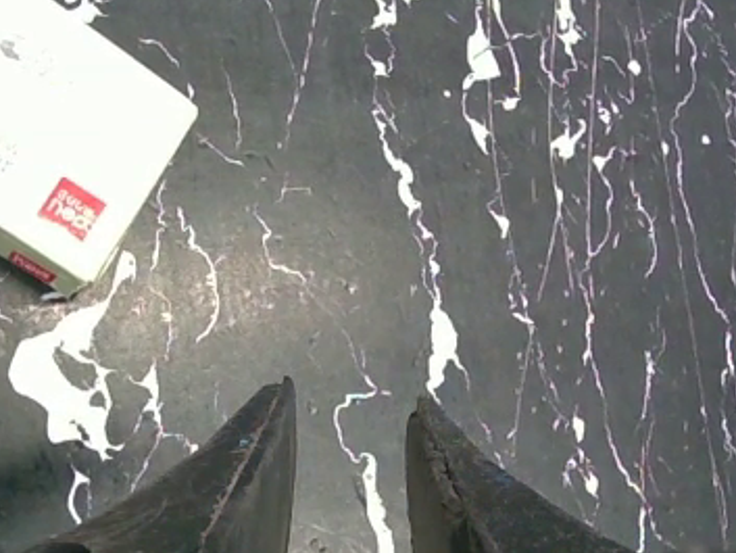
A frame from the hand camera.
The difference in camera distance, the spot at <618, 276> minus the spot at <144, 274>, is 9 cm.
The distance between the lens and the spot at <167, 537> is 8 cm.
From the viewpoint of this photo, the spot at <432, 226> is 29 cm away.
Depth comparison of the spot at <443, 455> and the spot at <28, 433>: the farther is the spot at <28, 433>.
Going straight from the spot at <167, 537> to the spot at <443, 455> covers 4 cm.
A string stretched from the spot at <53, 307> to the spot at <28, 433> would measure 3 cm.
